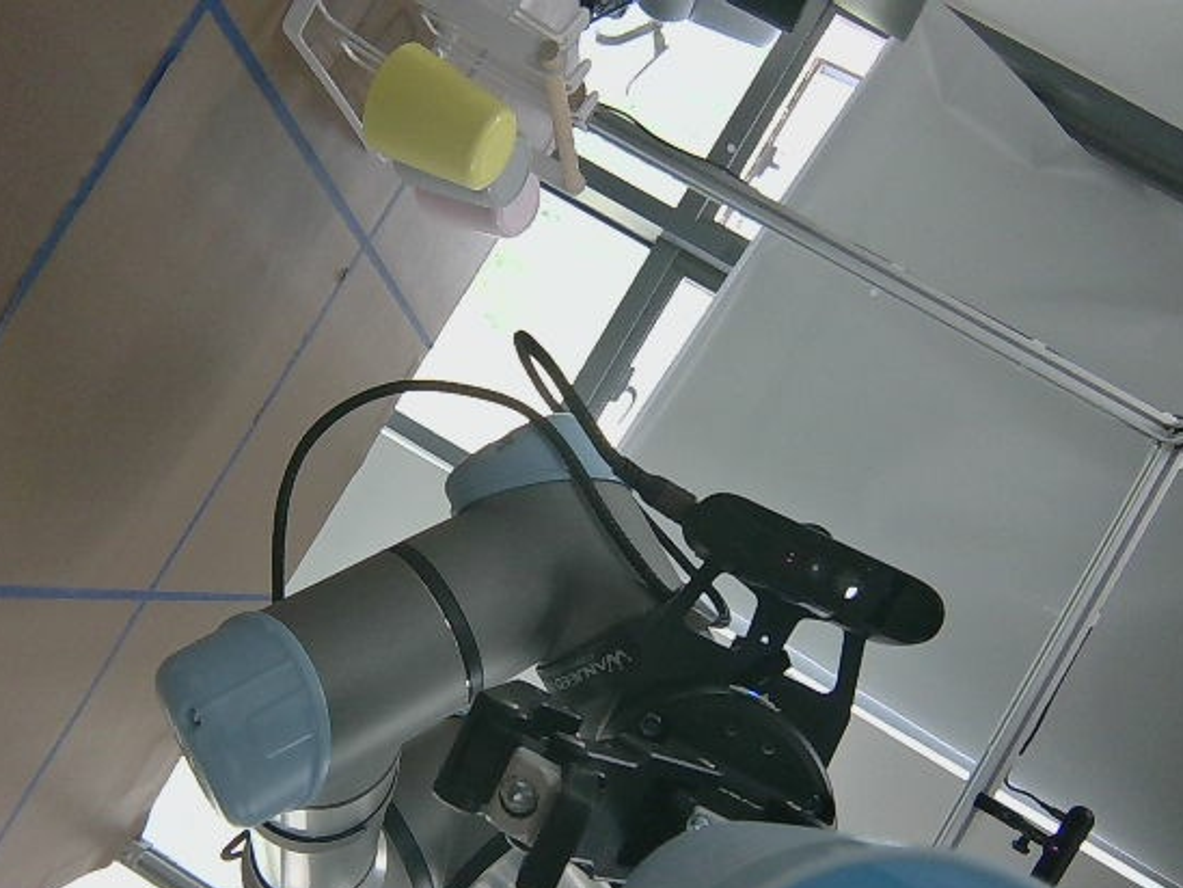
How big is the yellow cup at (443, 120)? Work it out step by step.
Physical size ≈ 10.1 cm
Edge pixels: (371, 84), (510, 154)
Size in pixels = √((510 − 371)² + (154 − 84)²) = 156 px
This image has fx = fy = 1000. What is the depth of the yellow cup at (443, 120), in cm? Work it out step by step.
Distance = focal length × physical size ÷ size in pixels = 1000 × 10.1 ÷ 156 = 64.7 cm
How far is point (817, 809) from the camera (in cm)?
32.7
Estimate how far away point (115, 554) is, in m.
0.847
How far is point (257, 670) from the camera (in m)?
0.381
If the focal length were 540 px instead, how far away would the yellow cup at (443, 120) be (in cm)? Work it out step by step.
Distance = focal length × physical size ÷ size in pixels = 540 × 10.1 ÷ 156 = 35.0 cm
